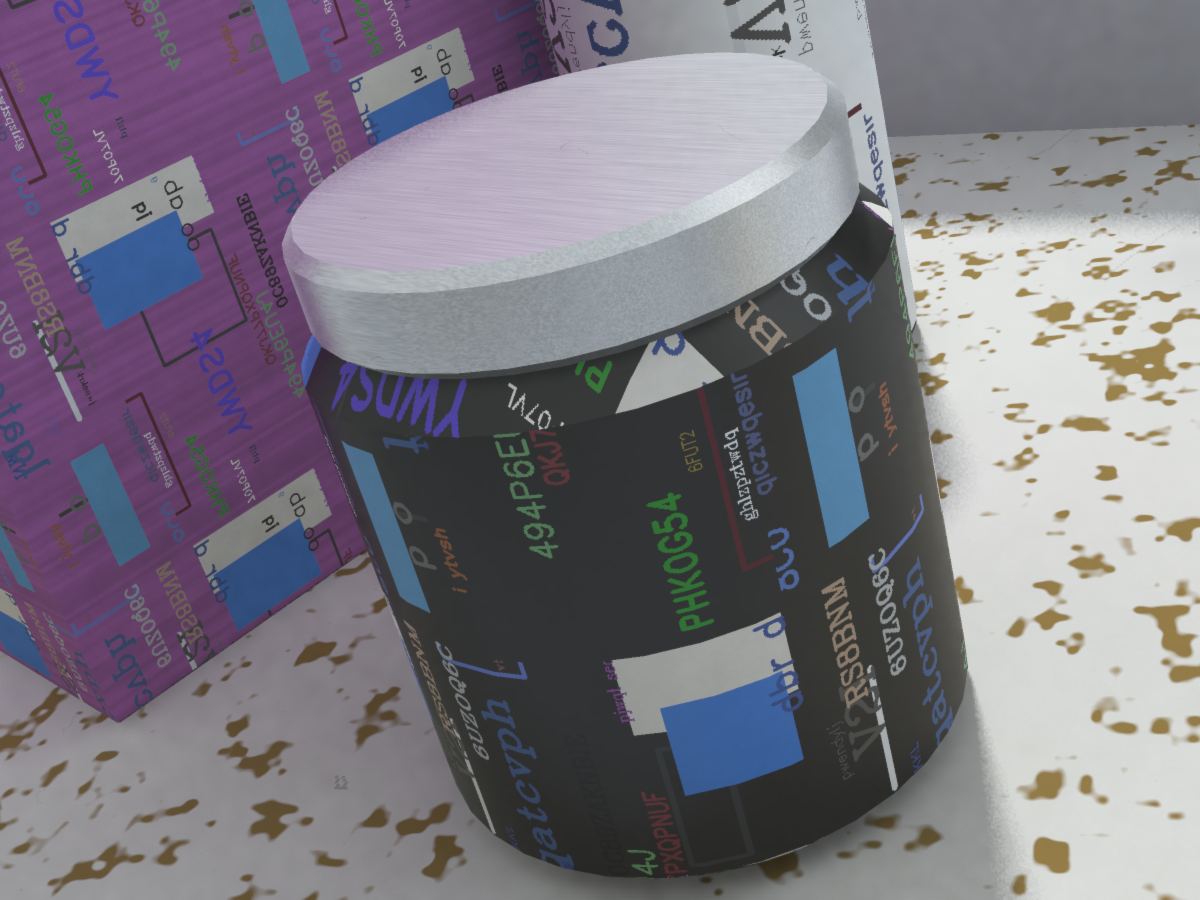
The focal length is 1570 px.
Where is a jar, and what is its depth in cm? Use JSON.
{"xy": [641, 458], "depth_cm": 19.0}
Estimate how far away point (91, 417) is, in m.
0.288
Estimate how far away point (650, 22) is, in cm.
30.4
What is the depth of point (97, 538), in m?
0.293
